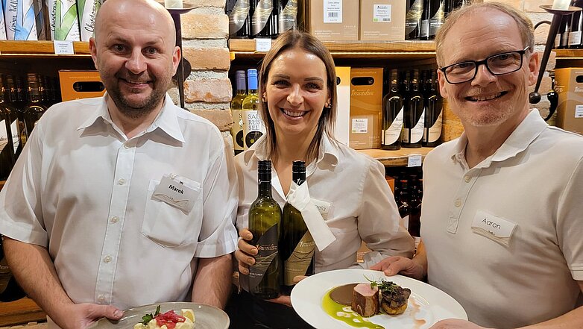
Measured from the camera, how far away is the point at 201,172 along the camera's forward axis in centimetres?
134

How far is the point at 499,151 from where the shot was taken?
1.12m

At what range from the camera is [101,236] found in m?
1.25

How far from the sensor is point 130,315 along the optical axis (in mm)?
1086

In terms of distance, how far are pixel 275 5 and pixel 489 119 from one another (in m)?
1.28

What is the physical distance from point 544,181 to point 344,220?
60 cm

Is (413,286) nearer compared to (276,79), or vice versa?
(413,286)

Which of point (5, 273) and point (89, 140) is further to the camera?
point (5, 273)

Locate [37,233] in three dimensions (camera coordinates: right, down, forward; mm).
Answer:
(-818, 221, 1313)

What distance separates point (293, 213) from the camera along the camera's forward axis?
1.26 meters

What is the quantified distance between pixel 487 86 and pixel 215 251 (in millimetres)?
960

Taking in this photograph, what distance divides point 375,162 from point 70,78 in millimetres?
1374

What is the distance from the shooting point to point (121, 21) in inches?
47.8

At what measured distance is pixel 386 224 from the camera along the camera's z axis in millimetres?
1379

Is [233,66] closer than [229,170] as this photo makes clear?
No

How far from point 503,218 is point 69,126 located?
4.36 ft

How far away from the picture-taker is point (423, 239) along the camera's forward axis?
1.30m

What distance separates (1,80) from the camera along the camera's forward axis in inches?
76.0

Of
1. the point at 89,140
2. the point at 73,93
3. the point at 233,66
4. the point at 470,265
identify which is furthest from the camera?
the point at 233,66

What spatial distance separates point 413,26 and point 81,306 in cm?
197

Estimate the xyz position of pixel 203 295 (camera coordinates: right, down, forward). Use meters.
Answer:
(-0.28, 0.42, 1.30)

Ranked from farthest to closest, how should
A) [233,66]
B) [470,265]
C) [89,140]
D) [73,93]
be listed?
[233,66] → [73,93] → [89,140] → [470,265]

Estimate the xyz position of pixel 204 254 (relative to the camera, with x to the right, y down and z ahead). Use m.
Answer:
(-0.29, 0.30, 1.35)
